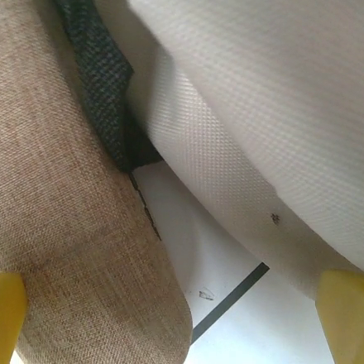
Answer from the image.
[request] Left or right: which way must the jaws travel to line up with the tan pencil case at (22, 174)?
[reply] left
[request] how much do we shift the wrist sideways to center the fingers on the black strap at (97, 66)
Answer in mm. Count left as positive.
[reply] 19
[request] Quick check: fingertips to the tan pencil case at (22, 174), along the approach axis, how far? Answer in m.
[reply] 0.013
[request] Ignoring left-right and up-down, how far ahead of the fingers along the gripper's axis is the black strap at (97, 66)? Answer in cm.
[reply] 1.9
